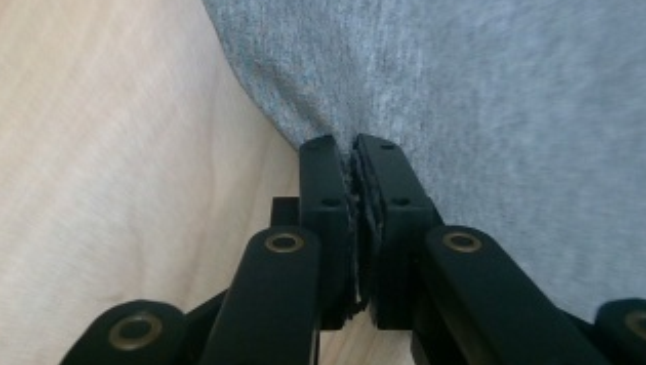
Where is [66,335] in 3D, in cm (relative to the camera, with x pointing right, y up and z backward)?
(-7.6, -4.5, -12.9)

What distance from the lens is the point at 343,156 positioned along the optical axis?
0.389 feet

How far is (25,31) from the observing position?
135mm

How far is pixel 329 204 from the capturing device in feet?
0.294

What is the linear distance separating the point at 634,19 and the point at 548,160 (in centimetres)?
5.9

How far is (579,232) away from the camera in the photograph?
122 millimetres

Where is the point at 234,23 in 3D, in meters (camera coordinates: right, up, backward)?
(-0.024, 0.043, -0.119)

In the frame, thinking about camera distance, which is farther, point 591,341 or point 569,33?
point 569,33

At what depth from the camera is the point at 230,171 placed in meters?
0.134

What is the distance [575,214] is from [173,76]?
0.122 m

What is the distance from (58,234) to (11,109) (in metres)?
0.041

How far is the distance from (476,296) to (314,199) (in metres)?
0.037

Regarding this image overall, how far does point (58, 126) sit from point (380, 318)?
0.365 ft

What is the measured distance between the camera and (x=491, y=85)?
0.125m

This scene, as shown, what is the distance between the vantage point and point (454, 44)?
4.98 inches

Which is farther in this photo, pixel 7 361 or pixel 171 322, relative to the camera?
pixel 7 361

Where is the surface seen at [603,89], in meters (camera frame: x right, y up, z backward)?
(0.082, 0.027, -0.130)

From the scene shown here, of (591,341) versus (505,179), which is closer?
(591,341)

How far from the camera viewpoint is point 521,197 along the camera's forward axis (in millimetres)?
121

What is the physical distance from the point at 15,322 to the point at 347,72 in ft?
0.398

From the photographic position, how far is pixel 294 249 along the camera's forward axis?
76 millimetres
